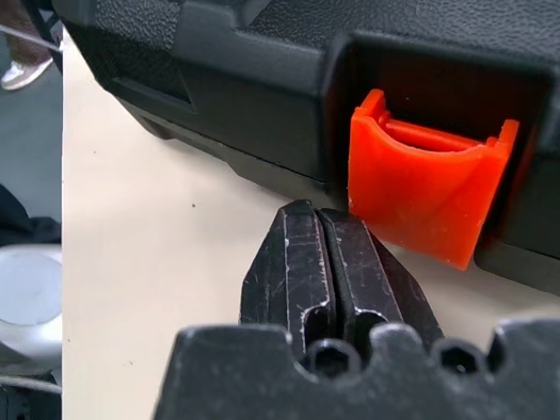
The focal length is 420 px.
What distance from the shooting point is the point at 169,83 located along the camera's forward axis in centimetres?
10.7

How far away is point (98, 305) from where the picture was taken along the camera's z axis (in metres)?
0.131

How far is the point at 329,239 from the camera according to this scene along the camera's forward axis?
8.2 centimetres

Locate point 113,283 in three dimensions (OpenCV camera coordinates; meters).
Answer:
(-0.053, 0.023, 0.134)

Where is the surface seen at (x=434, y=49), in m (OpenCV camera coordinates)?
(0.026, -0.027, 0.070)

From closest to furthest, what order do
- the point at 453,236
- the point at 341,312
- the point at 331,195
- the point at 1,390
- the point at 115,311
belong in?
the point at 341,312 → the point at 453,236 → the point at 331,195 → the point at 115,311 → the point at 1,390

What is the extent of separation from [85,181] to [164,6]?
87 mm

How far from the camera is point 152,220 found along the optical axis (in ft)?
0.470

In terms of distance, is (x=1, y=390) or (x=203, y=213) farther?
(x=1, y=390)

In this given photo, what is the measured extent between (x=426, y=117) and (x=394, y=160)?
0.039ft

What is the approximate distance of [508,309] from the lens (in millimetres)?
105

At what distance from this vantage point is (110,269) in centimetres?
13.7

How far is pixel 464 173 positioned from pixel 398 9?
0.033 meters

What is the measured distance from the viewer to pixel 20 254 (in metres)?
0.299

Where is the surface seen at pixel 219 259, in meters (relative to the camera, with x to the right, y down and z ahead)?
(-0.018, 0.015, 0.130)

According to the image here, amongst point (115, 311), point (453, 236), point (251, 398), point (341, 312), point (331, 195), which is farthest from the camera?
point (115, 311)

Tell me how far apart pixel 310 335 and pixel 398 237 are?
0.039 m

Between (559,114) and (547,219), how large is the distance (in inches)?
0.85

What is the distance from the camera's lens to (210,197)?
0.466ft

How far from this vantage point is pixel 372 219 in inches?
3.58

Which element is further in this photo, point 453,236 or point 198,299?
point 198,299

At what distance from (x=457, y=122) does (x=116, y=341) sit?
0.108 meters
